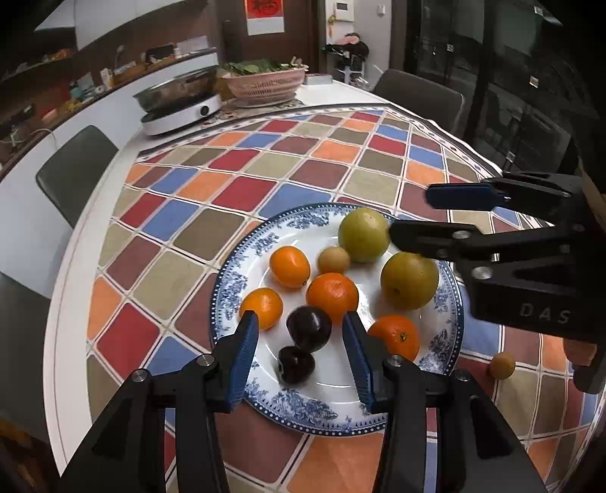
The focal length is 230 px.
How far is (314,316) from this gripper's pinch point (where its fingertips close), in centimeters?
1.4

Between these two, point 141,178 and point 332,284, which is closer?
point 332,284

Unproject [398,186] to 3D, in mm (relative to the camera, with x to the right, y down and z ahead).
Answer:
(135, -98, 291)

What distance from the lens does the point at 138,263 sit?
0.751 ft

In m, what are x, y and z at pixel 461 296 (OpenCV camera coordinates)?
(0.144, 0.035, 0.171)

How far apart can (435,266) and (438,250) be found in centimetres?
8.6

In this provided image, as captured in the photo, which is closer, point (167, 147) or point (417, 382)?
point (417, 382)

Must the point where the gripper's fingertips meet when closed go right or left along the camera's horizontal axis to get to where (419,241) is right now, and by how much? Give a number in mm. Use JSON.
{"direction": "right", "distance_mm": 58}

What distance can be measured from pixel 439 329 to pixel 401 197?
181mm

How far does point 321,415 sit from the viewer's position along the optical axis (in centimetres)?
13.0

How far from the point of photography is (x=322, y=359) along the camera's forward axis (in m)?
0.162

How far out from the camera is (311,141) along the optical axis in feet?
1.243

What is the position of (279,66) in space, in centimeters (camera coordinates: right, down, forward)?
(-6.4, -59.7, 54.3)

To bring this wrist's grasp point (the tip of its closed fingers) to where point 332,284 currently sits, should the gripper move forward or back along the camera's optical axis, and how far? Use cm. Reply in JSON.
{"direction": "forward", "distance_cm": 3.3}

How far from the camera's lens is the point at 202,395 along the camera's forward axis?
61 millimetres

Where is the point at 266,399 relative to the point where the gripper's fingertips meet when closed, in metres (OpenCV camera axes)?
(-0.023, 0.062, 0.007)

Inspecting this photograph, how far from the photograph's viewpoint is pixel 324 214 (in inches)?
9.54

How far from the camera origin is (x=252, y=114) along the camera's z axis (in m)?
0.508

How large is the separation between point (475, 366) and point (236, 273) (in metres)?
0.232

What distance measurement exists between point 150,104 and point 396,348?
28.18 inches

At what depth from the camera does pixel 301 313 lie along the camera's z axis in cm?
14.4

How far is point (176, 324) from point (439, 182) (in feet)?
1.283

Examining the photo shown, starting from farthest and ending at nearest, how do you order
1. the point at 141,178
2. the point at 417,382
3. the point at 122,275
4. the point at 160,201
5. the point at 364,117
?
1. the point at 364,117
2. the point at 141,178
3. the point at 160,201
4. the point at 122,275
5. the point at 417,382

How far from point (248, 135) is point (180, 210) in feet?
0.756

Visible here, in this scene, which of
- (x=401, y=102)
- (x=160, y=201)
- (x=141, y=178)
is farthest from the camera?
(x=401, y=102)

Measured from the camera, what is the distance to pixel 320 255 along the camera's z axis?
0.199 meters

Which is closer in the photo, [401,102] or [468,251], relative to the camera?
[468,251]
